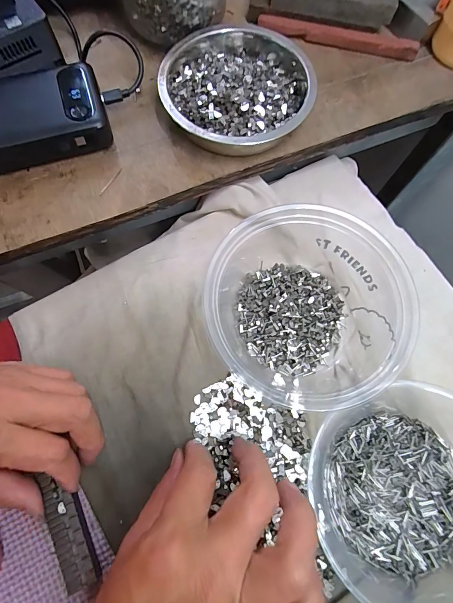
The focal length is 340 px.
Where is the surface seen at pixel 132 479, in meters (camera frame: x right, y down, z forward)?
(-0.062, 0.118, 0.227)

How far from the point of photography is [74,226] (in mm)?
255

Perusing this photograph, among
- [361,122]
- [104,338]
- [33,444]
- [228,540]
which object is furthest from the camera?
[361,122]

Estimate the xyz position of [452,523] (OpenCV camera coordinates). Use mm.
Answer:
(138, 136, 212)

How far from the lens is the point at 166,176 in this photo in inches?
10.59

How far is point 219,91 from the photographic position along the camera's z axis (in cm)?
25.7

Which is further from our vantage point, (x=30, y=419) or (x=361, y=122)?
(x=361, y=122)

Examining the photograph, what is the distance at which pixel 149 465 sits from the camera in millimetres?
231

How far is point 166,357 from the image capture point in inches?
9.99

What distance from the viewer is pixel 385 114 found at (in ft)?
0.968

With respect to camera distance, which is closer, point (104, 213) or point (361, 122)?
point (104, 213)

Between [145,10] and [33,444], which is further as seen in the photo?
[145,10]

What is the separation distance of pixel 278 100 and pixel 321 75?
0.068m

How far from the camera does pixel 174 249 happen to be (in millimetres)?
285

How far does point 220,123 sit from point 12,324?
8.86 inches

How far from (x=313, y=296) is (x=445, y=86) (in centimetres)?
23.3

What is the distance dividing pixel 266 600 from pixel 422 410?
178mm

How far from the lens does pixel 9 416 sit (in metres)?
0.183

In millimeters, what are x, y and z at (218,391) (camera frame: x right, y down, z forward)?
(-6, 64, 245)

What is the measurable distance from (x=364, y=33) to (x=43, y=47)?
0.280 meters

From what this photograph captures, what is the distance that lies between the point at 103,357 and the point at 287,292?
148 millimetres

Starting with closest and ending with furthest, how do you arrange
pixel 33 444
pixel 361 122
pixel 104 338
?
1. pixel 33 444
2. pixel 104 338
3. pixel 361 122

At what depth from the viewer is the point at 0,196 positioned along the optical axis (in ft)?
0.853
